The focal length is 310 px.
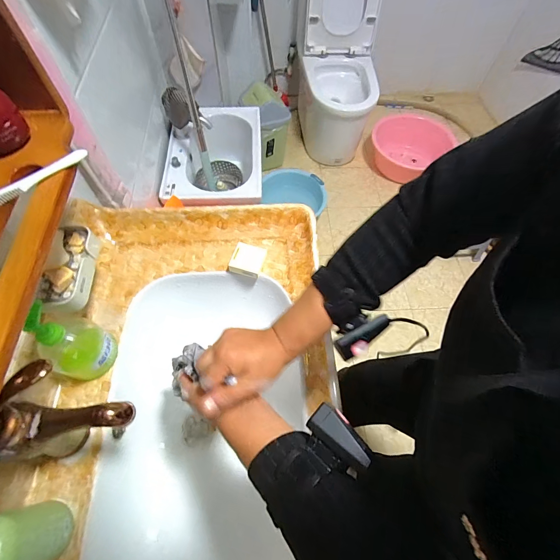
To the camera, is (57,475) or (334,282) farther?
(57,475)

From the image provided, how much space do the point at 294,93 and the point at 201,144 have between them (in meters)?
1.415

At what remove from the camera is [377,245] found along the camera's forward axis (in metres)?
0.331

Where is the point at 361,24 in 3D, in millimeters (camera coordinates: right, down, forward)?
(422, -1328, 1613)

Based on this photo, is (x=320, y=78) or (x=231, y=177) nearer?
(x=231, y=177)

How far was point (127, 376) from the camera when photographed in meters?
0.619

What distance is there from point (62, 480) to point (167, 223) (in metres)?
0.467

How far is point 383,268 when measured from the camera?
32.9cm

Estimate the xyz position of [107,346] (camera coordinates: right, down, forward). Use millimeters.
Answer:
(-284, 110, 510)

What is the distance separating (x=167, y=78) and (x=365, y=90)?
1.028 m

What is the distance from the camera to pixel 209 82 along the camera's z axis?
1343 mm

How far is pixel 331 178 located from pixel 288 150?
0.319 metres

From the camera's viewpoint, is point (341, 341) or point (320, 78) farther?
point (320, 78)

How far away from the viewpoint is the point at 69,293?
0.464 meters

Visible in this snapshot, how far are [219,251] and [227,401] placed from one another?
14.72 inches

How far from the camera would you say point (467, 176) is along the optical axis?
0.883 ft

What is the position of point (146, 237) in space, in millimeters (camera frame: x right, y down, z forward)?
(-285, -90, 661)

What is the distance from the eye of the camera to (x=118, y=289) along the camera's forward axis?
1.983ft

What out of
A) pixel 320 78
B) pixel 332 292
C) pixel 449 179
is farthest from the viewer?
pixel 320 78

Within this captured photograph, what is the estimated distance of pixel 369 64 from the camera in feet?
5.532

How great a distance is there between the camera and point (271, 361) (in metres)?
0.352

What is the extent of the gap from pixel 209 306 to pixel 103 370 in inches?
8.89

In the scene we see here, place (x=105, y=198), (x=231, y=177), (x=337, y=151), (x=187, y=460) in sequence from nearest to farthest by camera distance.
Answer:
(x=187, y=460) < (x=105, y=198) < (x=231, y=177) < (x=337, y=151)
